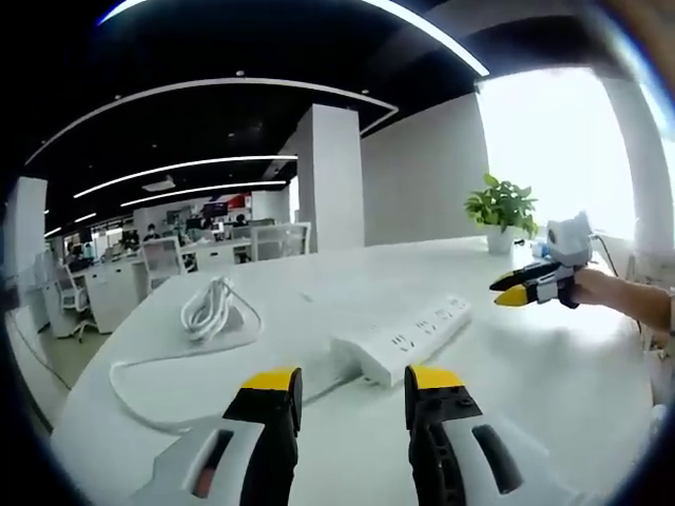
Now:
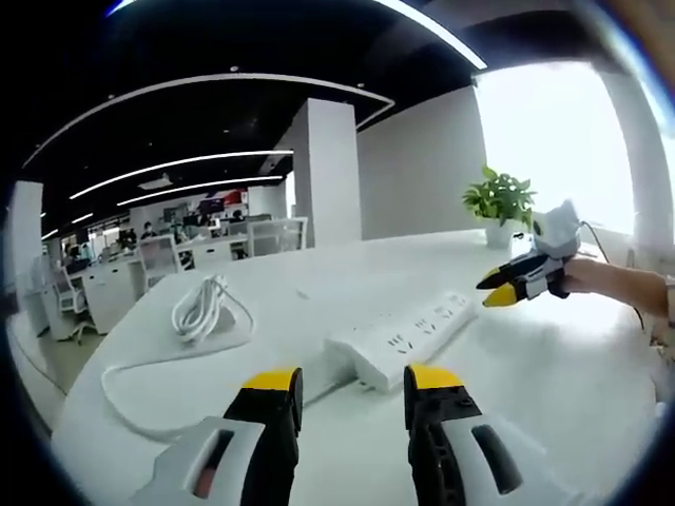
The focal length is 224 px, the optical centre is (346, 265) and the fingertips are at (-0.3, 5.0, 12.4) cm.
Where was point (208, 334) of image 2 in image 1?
[217, 333]
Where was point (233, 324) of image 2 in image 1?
[242, 323]
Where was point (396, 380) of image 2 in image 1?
[398, 376]
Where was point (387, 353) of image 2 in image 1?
[390, 351]
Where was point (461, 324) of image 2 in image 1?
[461, 325]
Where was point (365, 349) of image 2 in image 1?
[370, 347]
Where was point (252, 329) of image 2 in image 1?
[260, 328]
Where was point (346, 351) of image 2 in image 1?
[352, 349]
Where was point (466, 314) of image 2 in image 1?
[466, 317]
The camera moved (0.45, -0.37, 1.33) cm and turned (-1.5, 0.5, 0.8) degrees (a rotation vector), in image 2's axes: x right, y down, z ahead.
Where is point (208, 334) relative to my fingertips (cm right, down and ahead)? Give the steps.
Same point in image 1: (217, 333)
Lens distortion: too large to triangulate
Estimated depth ≈ 25.1 cm
Right of the camera ≈ -18.8 cm
Down from the camera ≈ 9.4 cm
From the fingertips = (right, down, depth) - fingertips = (-18.8, 9.4, 25.1) - (-0.3, 5.0, 12.4) = (-18.5, 4.4, 12.7) cm
Between the fingers? no
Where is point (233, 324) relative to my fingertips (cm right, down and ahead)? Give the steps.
Same point in image 1: (242, 323)
Lens distortion: too large to triangulate
Estimated depth ≈ 26.1 cm
Right of the camera ≈ -14.9 cm
Down from the camera ≈ 7.7 cm
From the fingertips = (right, down, depth) - fingertips = (-14.9, 7.7, 26.1) - (-0.3, 5.0, 12.4) = (-14.6, 2.7, 13.7) cm
Between the fingers? no
